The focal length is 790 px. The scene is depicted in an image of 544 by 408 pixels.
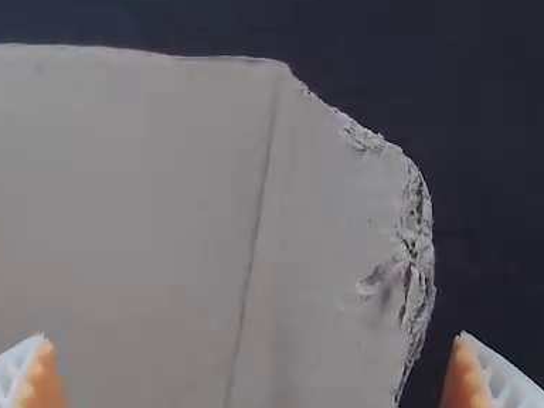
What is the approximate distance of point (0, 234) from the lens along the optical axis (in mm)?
188

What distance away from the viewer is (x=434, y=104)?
0.331 metres

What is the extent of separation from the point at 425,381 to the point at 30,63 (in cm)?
17.2

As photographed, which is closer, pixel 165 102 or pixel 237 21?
pixel 165 102

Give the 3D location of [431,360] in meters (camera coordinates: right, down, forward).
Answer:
(0.058, 0.056, 0.273)

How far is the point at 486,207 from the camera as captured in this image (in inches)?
11.83

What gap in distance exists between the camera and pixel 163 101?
0.591ft

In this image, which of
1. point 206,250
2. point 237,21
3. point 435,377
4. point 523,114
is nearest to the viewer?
point 206,250

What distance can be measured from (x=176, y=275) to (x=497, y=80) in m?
0.213

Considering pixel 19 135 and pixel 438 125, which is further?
pixel 438 125

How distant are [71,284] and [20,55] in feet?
0.203

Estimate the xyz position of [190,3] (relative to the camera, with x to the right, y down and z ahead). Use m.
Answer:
(-0.042, -0.105, 0.393)

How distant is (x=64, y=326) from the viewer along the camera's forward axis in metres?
0.180

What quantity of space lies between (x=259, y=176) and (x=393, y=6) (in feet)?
0.737

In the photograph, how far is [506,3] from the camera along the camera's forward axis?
14.03 inches

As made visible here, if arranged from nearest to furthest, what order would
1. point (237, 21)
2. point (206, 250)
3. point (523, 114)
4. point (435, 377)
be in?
1. point (206, 250)
2. point (435, 377)
3. point (523, 114)
4. point (237, 21)

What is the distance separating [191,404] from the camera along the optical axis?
0.553 feet

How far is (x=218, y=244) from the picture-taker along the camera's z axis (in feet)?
0.565

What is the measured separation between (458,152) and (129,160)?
176mm

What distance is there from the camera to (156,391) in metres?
0.171

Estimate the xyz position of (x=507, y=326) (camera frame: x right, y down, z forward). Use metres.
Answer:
(0.087, 0.044, 0.273)

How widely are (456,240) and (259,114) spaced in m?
0.147

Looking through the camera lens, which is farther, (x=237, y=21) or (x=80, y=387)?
(x=237, y=21)
